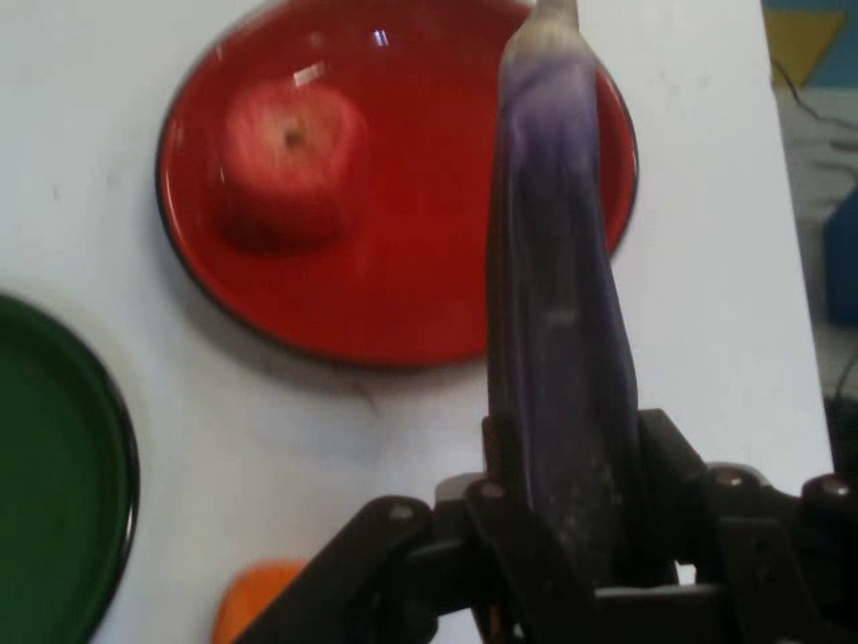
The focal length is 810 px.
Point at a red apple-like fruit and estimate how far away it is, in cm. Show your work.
Location: (292, 140)
Endpoints: (294, 86), (294, 244)
Apparent size = 244 - 86 = 158 px
True size ≈ 8.0 cm
Distance = focal length * true size / apparent size = 810 * 8.0 / 158 = 41.0 cm
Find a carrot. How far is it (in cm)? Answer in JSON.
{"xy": [258, 586], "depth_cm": 31.5}
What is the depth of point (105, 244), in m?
0.429
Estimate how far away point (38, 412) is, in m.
0.388
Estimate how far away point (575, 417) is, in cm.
16.7
